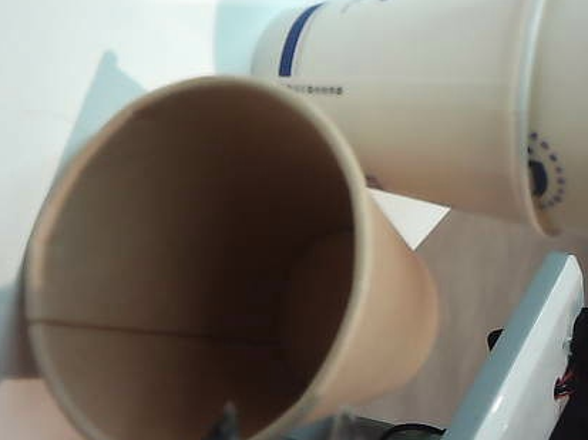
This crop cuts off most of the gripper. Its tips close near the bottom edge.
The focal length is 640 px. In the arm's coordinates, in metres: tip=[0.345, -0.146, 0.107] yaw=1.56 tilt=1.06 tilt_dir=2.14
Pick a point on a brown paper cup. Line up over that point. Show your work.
Brown paper cup: at (218, 262)
Spot straight below the gripper: (49, 362)
Offset right in the picture: about 0.055 m
Offset up in the picture: about 0.014 m
Picture right, in the arm's axes = (cos(yaw), sin(yaw)) = (cos(1.56), sin(1.56)) = (0.011, 1.000)
Picture up, in the arm's axes = (-sin(yaw), cos(yaw)) = (-1.000, 0.011)
Move = offset right * picture right + offset up * picture up = 0.055 * (0.011, 1.000) + 0.014 * (-1.000, 0.011) = (-0.013, 0.055) m
Goal = tip + move = (0.345, -0.146) + (-0.013, 0.055) = (0.332, -0.091) m
Length of the move = sqrt((-0.013)^2 + 0.055^2) = 0.057 m
Already lined up (within 0.02 m)? 0.057 >= 0.02, so no
